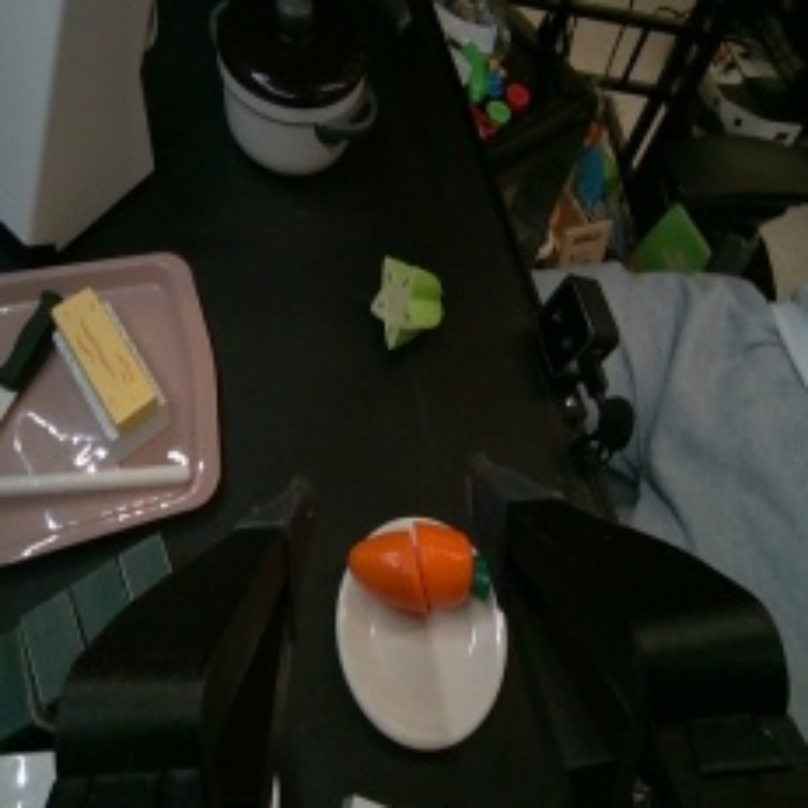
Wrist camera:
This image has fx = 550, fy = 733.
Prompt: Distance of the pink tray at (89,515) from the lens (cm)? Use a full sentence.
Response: The range from the camera to the pink tray at (89,515) is 25.3 cm.

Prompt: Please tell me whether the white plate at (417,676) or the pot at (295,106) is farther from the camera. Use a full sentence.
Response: In terms of distance to the camera, between the white plate at (417,676) and the pot at (295,106) the larger belongs to the pot.

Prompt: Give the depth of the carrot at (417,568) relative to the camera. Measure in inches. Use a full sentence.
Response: From the lens, the carrot at (417,568) is about 9.7 in away.

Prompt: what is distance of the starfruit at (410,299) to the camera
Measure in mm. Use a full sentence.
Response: Measured from the camera, the starfruit at (410,299) is 314 mm away.

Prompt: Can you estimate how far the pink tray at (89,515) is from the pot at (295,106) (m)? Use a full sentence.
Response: Going straight from the pot at (295,106) to the pink tray at (89,515) covers 0.205 m.

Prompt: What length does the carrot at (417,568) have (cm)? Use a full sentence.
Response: In the real world, the longest dimension of the carrot at (417,568) is about 5.6 cm.

